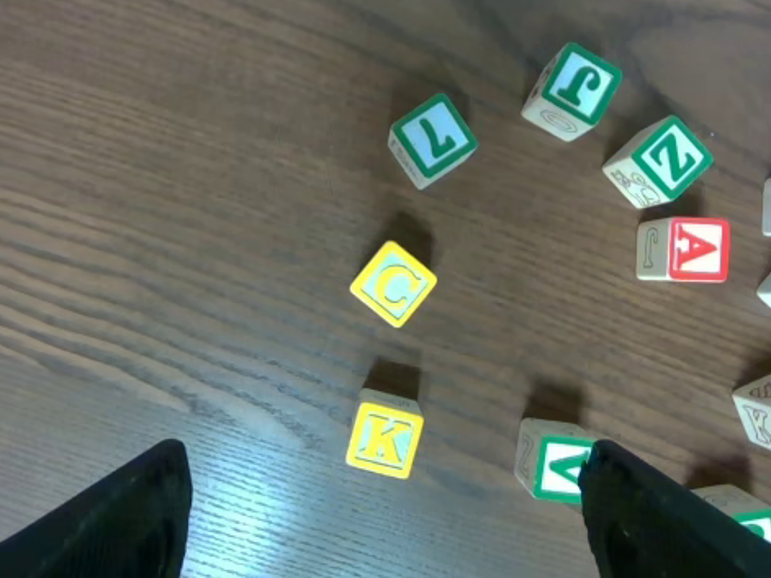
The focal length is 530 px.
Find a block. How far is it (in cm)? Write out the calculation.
Position in the image: (565, 105)
Edges: (540, 75), (603, 113)
Apparent size = √((603 - 540)² + (113 - 75)²) = 74 px
True size ≈ 3.4 cm
Distance = focal length × true size / apparent size = 530 × 3.4 / 74 = 24.4 cm
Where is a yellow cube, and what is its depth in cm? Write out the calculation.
Position in the image: (395, 284)
Edges: (369, 264), (420, 305)
Apparent size = √((420 - 369)² + (305 - 264)²) = 65 px
True size ≈ 3.0 cm
Distance = focal length × true size / apparent size = 530 × 3.0 / 65 = 24.5 cm
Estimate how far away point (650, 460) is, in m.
0.280
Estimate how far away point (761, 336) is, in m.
0.282
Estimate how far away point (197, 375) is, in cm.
26.9
